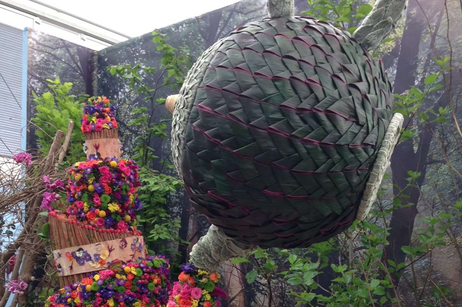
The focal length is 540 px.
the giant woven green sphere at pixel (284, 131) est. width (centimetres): 95
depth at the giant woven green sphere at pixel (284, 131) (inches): 84
